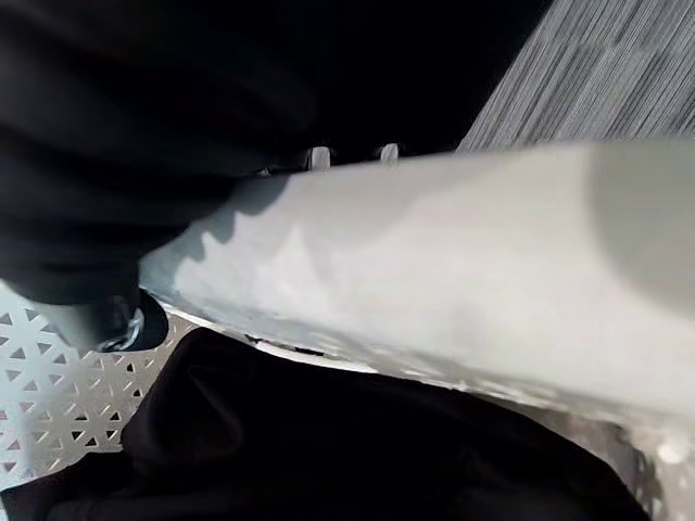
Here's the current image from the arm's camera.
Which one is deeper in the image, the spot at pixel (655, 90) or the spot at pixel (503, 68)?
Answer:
spot at pixel (655, 90)
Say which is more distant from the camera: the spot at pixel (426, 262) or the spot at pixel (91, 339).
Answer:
spot at pixel (91, 339)
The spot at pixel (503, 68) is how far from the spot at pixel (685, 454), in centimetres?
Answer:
14.6
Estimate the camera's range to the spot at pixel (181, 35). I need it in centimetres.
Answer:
3.5
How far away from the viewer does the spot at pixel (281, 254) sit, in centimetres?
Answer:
5.9
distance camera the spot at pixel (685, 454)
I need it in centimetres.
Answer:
11.2
